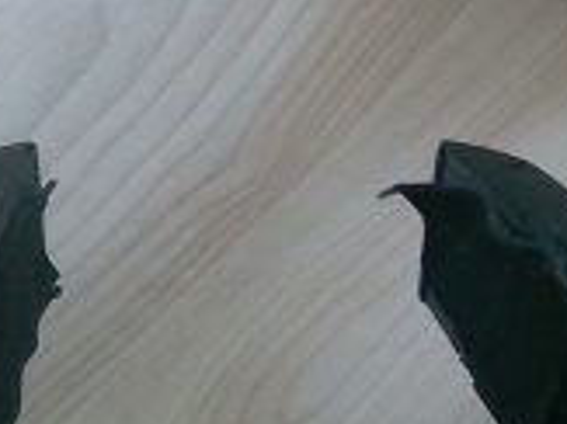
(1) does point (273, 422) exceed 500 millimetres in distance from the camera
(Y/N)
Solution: N
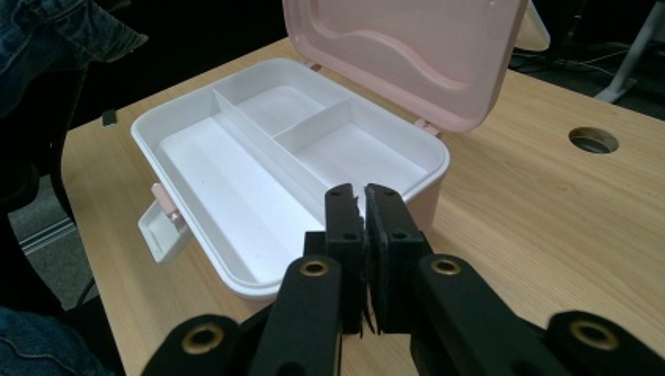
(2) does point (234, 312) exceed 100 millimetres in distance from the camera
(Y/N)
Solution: Y
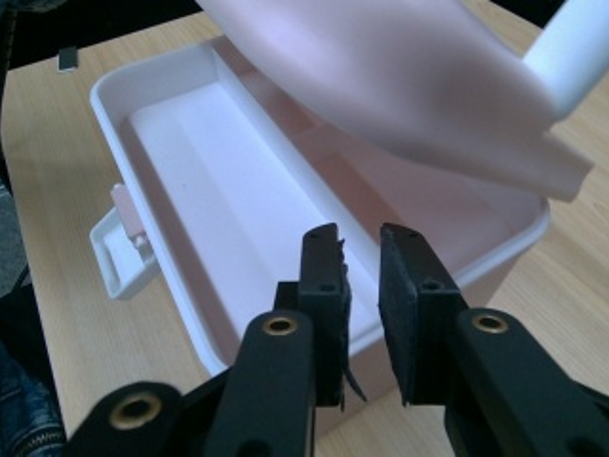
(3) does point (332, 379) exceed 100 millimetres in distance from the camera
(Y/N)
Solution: N
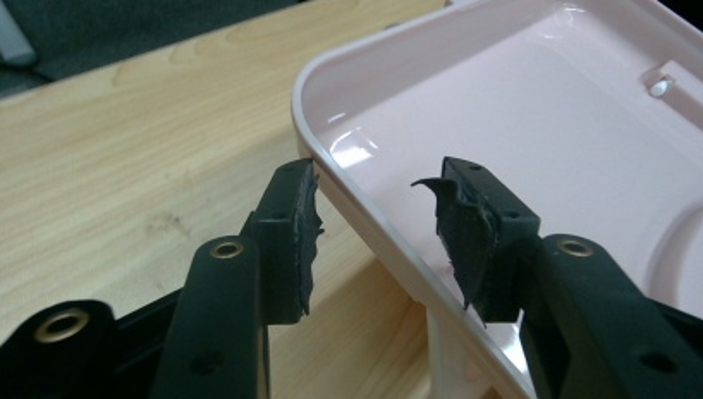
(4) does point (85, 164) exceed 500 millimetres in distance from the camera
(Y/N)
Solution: N
